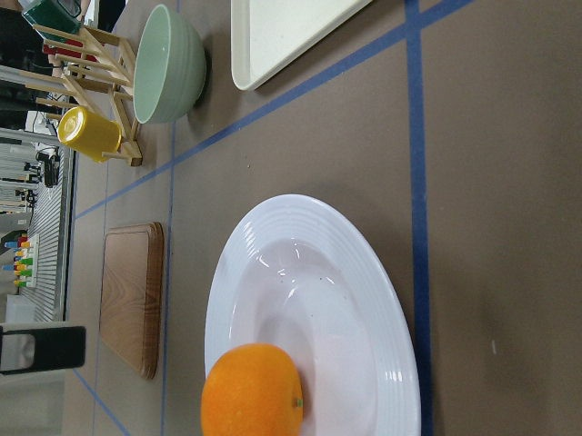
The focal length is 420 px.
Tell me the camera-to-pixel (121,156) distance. It's 67.7 cm away.
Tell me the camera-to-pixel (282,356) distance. It's 27.9 cm away.
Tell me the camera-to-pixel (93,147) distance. It's 67.0 cm away.
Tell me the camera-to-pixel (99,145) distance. It's 67.4 cm away.
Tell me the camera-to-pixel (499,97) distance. It's 19.9 cm away.
